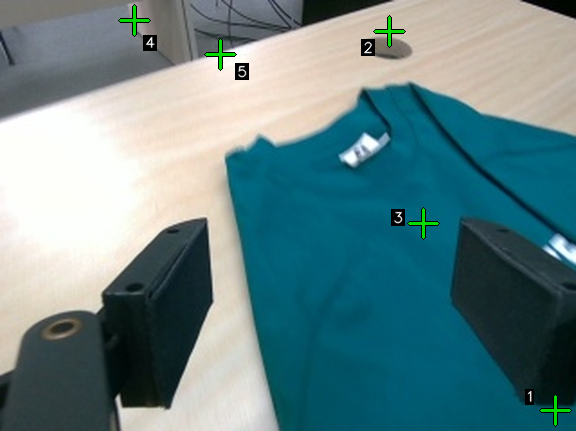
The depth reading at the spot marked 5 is 371 mm.
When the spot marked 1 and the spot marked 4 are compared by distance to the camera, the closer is the spot marked 1.
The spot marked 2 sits 416 mm from the camera.
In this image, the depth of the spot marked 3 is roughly 225 mm.
